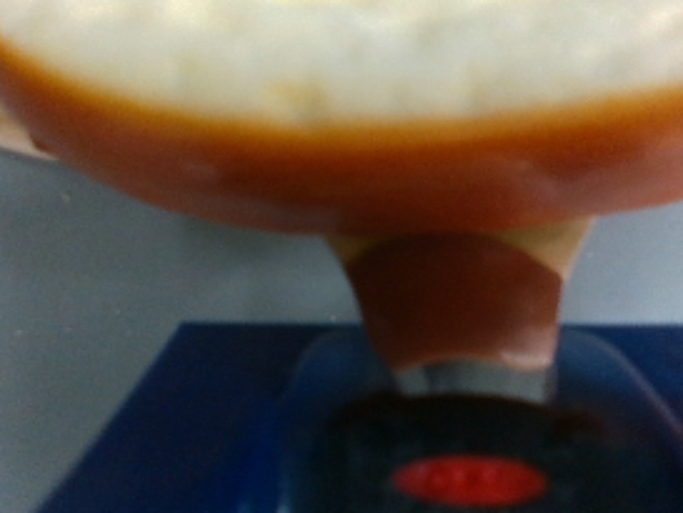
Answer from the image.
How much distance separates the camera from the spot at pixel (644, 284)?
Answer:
Its depth is about 3.9 inches.
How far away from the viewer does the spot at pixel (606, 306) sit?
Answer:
Approximately 3.9 inches.
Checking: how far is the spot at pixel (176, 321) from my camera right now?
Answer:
It's roughly 3.8 inches from the lens.
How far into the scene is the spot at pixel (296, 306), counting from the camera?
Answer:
It's roughly 3.8 inches from the lens.
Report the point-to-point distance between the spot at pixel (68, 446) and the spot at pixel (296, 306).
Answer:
Around 1.3 inches.
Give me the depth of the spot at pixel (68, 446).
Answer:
I'd say 3.8 inches.
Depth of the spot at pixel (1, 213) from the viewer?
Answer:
Its depth is about 4.0 inches.
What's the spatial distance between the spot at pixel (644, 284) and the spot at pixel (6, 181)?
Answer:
Close to 3.3 inches.
